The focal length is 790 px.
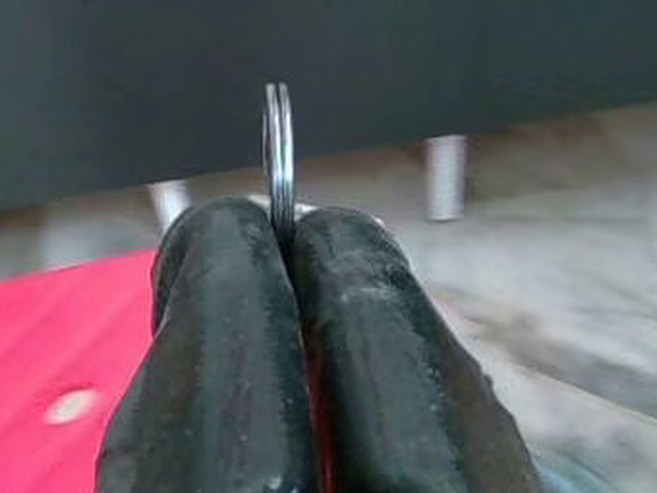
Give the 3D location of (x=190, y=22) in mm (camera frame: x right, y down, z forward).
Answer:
(-158, -254, 883)

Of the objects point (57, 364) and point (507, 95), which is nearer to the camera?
point (57, 364)

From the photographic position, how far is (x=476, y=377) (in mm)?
66

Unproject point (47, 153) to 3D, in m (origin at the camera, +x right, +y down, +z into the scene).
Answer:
(-0.355, -0.118, 0.960)

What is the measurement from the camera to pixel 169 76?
3.012ft

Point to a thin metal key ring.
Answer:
(279,151)

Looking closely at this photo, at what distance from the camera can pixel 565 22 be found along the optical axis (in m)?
0.95

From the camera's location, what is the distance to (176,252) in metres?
0.08

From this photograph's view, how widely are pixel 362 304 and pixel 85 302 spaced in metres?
0.51

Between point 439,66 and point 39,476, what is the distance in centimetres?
69.9

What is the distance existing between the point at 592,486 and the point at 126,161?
0.68 metres

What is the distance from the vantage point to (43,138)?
3.099ft

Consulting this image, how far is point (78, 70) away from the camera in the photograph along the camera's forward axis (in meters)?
0.90

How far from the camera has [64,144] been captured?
95.6cm

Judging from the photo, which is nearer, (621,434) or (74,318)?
(74,318)

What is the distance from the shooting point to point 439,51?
3.127 feet

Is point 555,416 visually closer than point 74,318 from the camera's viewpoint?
No

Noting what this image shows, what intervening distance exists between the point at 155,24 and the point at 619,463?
2.379 ft
